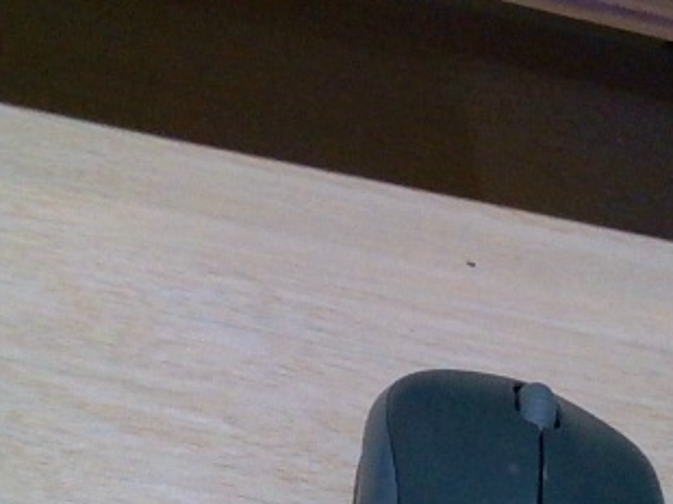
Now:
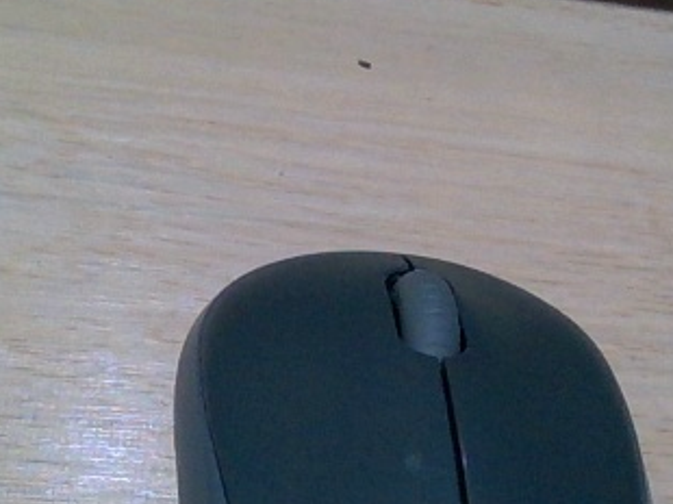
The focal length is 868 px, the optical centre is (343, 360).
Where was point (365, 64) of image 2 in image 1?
[471, 264]
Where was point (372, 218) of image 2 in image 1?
[475, 365]
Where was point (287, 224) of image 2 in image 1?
[416, 364]
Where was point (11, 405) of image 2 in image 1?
[228, 459]
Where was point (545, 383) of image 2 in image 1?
[601, 459]
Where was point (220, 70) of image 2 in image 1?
[371, 259]
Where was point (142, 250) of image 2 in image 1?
[317, 370]
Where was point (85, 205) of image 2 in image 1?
[279, 337]
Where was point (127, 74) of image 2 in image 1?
[308, 256]
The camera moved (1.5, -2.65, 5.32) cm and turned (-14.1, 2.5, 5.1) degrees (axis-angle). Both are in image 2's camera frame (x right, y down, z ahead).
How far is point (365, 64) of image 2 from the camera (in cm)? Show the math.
Same point in image 1: (471, 264)
Lens distortion: small
Corrected for the turn = (471, 264) rotated by (14.1, -2.5, -5.1) degrees = (420, 28)
Shift in x = 420 - 365 = 55 px
Pixels from centre = 420 - 343 = 77 px
Depth = (focal length · move right - pixels from centre · move ahead) / shift = (868 · 1.5 - 77 · 5.32) / 55 = (1302 - 409.64) / 55 = 892.36 / 55 = 16.2 cm
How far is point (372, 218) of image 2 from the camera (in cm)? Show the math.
Same point in image 1: (475, 365)
Lens distortion: small
Corrected for the turn = (475, 365) rotated by (14.1, -2.5, -5.1) degrees = (430, 138)
Shift in y = 138 - 218 = -80 px
Pixels from centre = 138 - 360 = -222 px
Depth = (focal length · move down - pixels from centre · move ahead) / shift = (868 · (-2.65) - (-222) · 5.32) / (-80) = (-2300.2 - (-1181.04)) / (-80) = -1119.16 / (-80) = 14.0 cm
